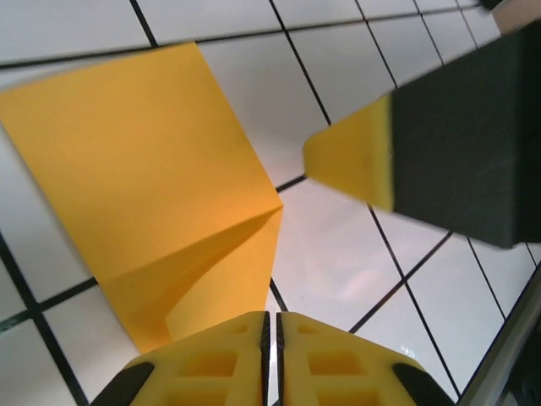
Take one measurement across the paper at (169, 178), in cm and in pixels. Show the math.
Real size ≈ 10.7 cm
Edges: (69, 234), (246, 137)
Size in pixels = √((246 − 69)² + (234 − 137)²) = 202 px
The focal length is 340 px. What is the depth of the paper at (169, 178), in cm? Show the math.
Depth = focal length × real size ÷ size in pixels = 340 × 10.7 ÷ 202 = 18.0 cm
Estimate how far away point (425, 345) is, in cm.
24.1
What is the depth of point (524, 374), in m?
0.288
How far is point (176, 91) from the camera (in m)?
0.185
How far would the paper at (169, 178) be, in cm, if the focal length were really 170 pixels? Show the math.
Depth = focal length × real size ÷ size in pixels = 170 × 10.7 ÷ 202 = 9.0 cm
